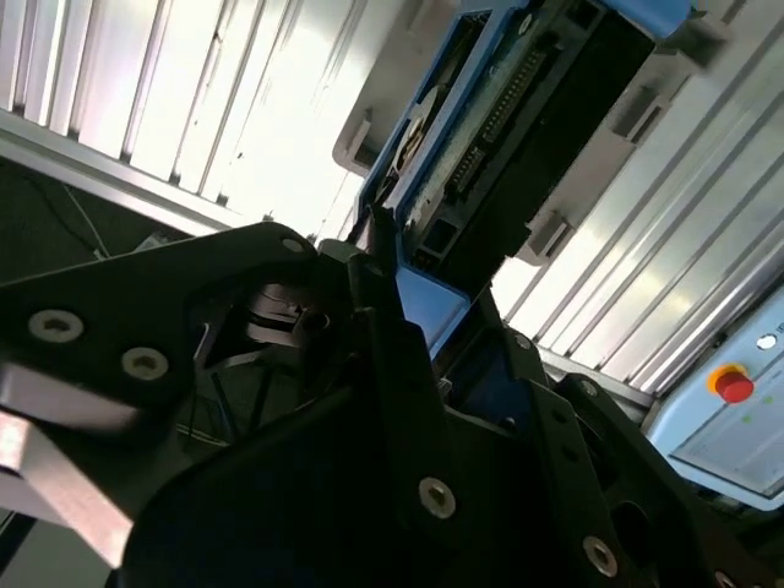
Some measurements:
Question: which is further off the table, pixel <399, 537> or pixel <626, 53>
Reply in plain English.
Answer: It's pixel <399, 537>.

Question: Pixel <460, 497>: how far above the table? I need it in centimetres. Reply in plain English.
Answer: Its height is 34.9 cm.

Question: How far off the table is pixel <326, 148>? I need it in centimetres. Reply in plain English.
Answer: It's 0.0 cm up.

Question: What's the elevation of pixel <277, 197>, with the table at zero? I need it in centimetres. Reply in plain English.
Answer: Its height is 0.0 cm.

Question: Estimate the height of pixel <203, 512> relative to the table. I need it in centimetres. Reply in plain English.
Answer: Its height is 35.4 cm.

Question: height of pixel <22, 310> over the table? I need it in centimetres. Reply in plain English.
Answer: It's 33.6 cm up.

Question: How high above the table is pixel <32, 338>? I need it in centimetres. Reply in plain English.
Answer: Its height is 34.1 cm.

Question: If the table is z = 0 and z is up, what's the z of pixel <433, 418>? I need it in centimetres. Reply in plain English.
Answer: It's 33.5 cm up.

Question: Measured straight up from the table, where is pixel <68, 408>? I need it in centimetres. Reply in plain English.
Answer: It's 34.6 cm up.

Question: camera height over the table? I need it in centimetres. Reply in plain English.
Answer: The camera is at 39.2 cm.

